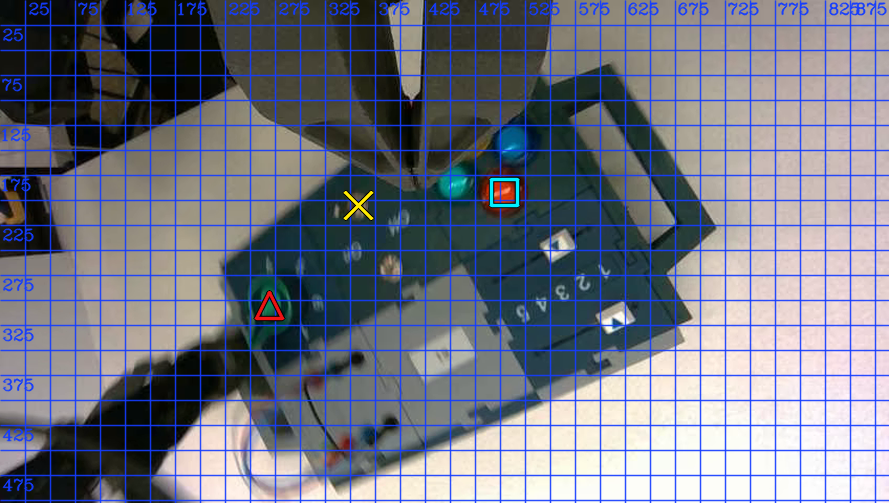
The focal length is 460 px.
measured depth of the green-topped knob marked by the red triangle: 14.3 inches
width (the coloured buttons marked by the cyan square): 1.2 inches
